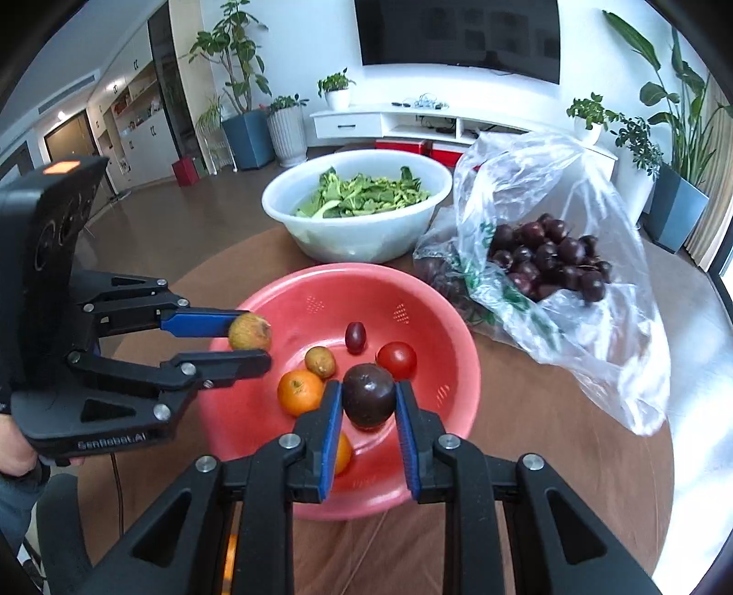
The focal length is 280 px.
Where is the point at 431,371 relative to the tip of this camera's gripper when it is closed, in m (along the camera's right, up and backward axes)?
(0.047, -0.004, -0.074)

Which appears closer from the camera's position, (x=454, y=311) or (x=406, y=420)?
(x=406, y=420)

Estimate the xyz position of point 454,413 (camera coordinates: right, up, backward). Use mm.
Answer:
(50, -55, -151)

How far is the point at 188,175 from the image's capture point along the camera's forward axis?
2.186 metres

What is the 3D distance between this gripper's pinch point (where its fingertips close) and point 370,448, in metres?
0.083

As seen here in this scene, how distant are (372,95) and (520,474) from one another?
2270 mm

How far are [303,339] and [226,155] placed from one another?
2.853 metres

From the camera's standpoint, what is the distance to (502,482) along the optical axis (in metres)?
0.063

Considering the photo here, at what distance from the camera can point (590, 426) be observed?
0.566 feet

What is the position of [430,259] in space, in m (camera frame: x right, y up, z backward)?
(0.063, 0.058, -0.270)

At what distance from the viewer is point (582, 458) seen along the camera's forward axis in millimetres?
157

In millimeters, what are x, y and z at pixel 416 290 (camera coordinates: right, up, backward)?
(38, 21, -214)

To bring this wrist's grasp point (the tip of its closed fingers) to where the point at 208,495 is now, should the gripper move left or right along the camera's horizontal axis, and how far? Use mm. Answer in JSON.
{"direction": "left", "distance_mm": 41}

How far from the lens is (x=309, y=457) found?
0.073m

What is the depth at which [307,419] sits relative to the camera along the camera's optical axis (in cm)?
9.1

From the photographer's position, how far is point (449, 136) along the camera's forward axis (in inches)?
58.06

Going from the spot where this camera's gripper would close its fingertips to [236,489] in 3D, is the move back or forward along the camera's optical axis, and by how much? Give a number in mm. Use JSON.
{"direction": "back", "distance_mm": 66}

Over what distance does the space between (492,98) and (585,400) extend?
6.601 feet

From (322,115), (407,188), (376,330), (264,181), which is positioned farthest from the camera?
(264,181)

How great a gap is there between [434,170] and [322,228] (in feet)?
0.603

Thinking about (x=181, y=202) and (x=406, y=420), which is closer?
(x=406, y=420)

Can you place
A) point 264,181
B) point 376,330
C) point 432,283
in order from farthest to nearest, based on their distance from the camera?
point 264,181, point 432,283, point 376,330

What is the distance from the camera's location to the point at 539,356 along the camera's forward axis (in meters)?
0.190

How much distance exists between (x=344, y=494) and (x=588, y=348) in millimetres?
214

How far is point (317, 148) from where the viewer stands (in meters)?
2.107

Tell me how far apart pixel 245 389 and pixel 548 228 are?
1.104 feet

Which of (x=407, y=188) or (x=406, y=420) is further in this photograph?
(x=407, y=188)
